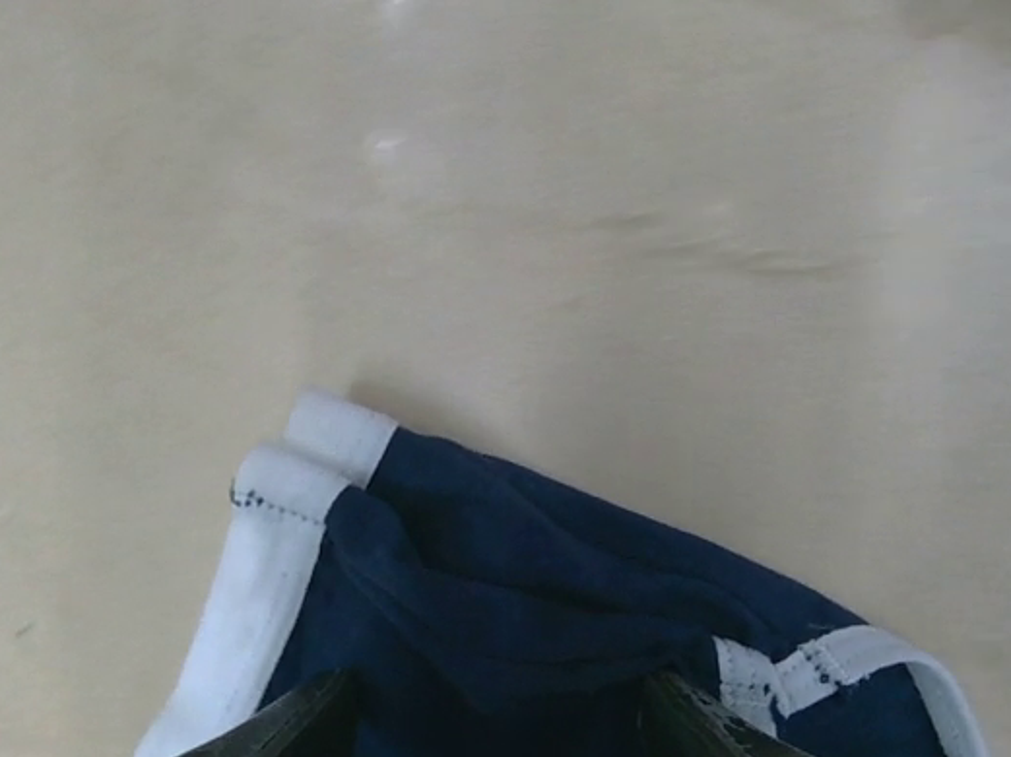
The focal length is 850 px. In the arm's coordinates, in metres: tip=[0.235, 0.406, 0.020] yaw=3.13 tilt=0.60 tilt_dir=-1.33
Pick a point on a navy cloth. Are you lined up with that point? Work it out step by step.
Navy cloth: pixel (505, 596)
Spot straight below the gripper: (492, 684)
Offset right in the picture: about 0.002 m
Offset up in the picture: about 0.015 m
Picture right, in the arm's axes = (cos(yaw), sin(yaw)) = (cos(3.13), sin(3.13)) = (-1.000, 0.012)
Picture up, in the arm's axes = (-sin(yaw), cos(yaw)) = (-0.012, -1.000)
Move = offset right * picture right + offset up * picture up = 0.002 * (-1.000, 0.012) + 0.015 * (-0.012, -1.000) = (-0.002, -0.015) m
New position = tip + move = (0.235, 0.406) + (-0.002, -0.015) = (0.233, 0.391) m
Length of the move = sqrt((-0.002)^2 + (-0.015)^2) = 0.015 m
Lined up (within 0.02 m)? 0.015 < 0.02, so yes
